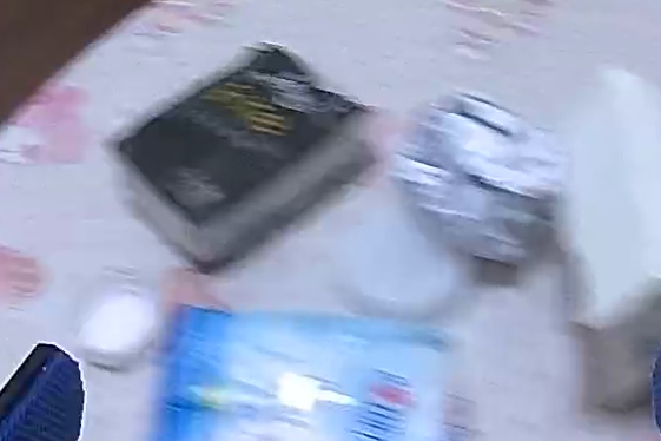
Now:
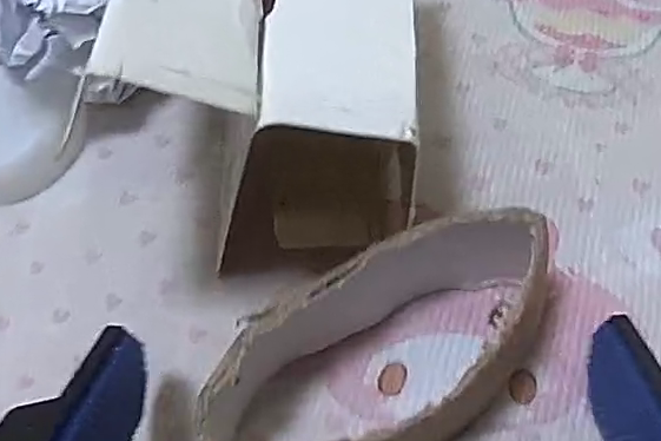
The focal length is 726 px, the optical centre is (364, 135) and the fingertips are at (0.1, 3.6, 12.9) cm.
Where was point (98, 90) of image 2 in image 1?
[503, 252]
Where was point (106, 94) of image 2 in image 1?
[511, 257]
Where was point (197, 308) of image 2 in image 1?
[592, 433]
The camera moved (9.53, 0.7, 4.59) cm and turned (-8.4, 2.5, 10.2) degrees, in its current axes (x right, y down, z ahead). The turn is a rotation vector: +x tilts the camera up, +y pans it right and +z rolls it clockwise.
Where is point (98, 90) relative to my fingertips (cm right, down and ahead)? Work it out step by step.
Same point in image 1: (503, 252)
Lens distortion: small
With the camera's turn undone = (503, 252) rotated by (8.4, -2.5, -10.2) degrees = (478, 122)
Parallax in x = 478 - 98 = 380 px
Pixels from centre = 478 - 364 = 114 px
Depth = (focal length * move right - pixels from centre * move ahead) / parallax = (726 * 9.53 - 114 * 4.59) / 380 = (6918.78 - 523.26) / 380 = 6395.52 / 380 = 16.8 cm
Right of the camera ~ -6.5 cm
Down from the camera ~ -1.1 cm
Offset = (right, down, depth) - fingertips = (-6.5, -1.1, 16.8) - (0.1, 3.6, 12.9) = (-6.6, -4.7, 3.9) cm
Would closing now pinch that exact spot? no
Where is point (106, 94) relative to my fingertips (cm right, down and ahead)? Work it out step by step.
Same point in image 1: (511, 257)
Lens distortion: small
With the camera's turn undone = (511, 257) rotated by (8.4, -2.5, -10.2) degrees = (486, 125)
Parallax in x = 486 - 106 = 380 px
Pixels from centre = 486 - 364 = 122 px
Depth = (focal length * move right - pixels from centre * move ahead) / parallax = (726 * 9.53 - 122 * 4.59) / 380 = (6918.78 - 559.98) / 380 = 6358.8 / 380 = 16.7 cm
Right of the camera ~ -6.2 cm
Down from the camera ~ -1.0 cm
Offset = (right, down, depth) - fingertips = (-6.2, -1.0, 16.7) - (0.1, 3.6, 12.9) = (-6.3, -4.6, 3.8) cm
Would closing now pinch that exact spot? no
